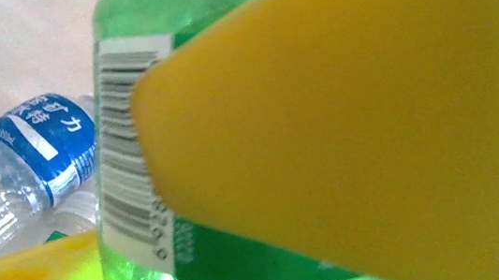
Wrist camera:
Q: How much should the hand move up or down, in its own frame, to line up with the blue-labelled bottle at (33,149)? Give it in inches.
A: 1.5 in down
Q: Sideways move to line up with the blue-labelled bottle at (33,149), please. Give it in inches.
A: 4.9 in left
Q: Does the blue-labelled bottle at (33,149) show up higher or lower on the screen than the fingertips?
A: higher
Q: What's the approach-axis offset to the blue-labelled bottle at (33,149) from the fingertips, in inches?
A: 4.0 in
